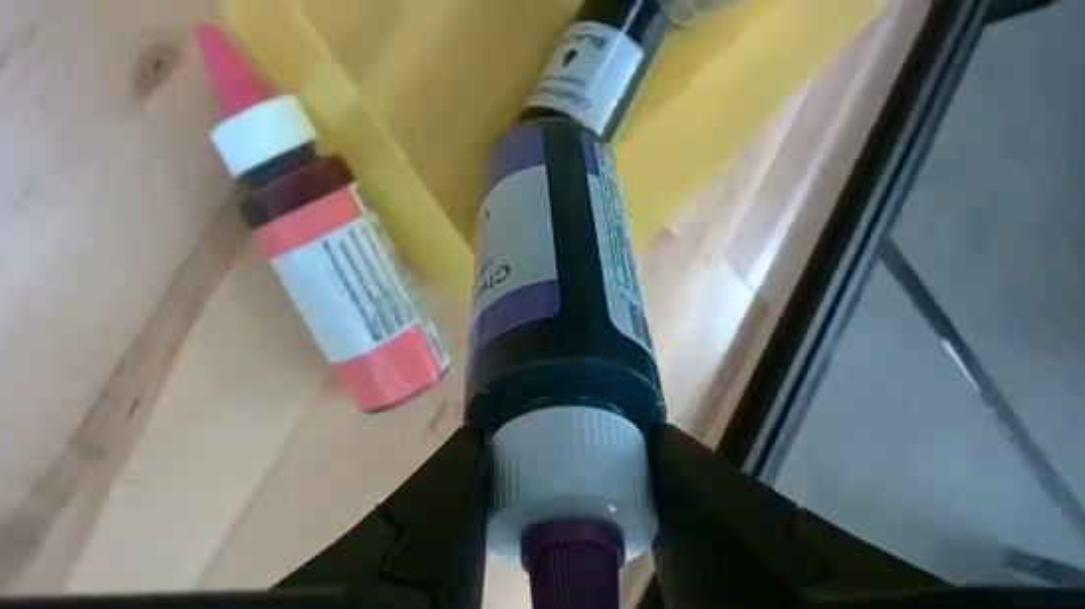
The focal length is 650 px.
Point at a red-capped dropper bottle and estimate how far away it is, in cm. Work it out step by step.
Location: (326, 244)
Opposite edges: (258, 239), (354, 183)
Apparent span = sqrt((354 - 258)^2 + (239 - 183)^2) = 111 px
Physical span: about 3.2 cm
Depth = focal length * physical span / apparent span = 650 * 3.2 / 111 = 18.7 cm
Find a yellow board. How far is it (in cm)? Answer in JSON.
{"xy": [409, 72], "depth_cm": 22.5}
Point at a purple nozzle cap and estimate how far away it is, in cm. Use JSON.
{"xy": [572, 548], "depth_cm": 8.8}
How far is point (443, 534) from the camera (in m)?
0.07
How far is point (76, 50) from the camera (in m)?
0.18
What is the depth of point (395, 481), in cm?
23.9
